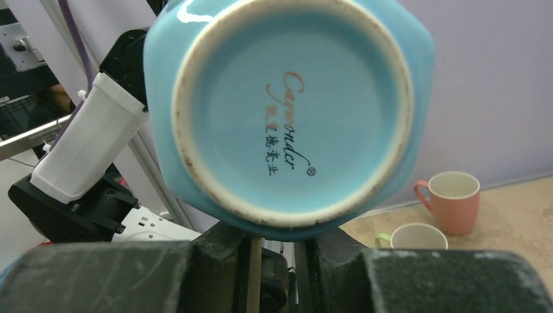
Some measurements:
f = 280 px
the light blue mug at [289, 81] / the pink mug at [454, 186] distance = 57.6 cm.
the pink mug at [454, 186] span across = 10.6 cm.
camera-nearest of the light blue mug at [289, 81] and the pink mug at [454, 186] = The light blue mug.
